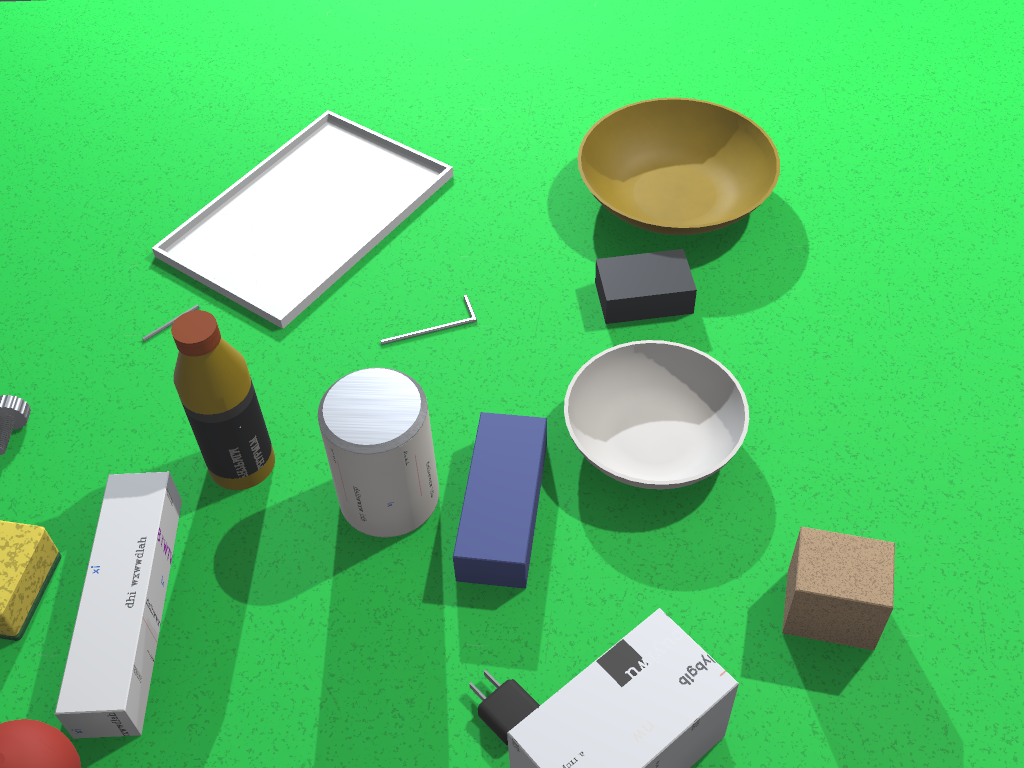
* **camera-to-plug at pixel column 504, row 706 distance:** 74.5 centimetres
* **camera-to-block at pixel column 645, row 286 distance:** 96.2 centimetres
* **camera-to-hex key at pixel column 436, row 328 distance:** 97.3 centimetres
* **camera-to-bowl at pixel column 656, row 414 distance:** 90.7 centimetres
